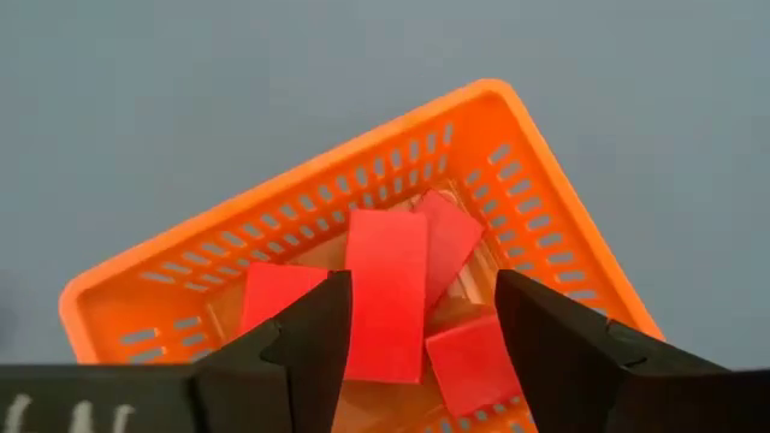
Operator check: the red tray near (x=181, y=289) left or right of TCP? left
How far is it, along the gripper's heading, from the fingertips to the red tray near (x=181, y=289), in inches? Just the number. 1.1
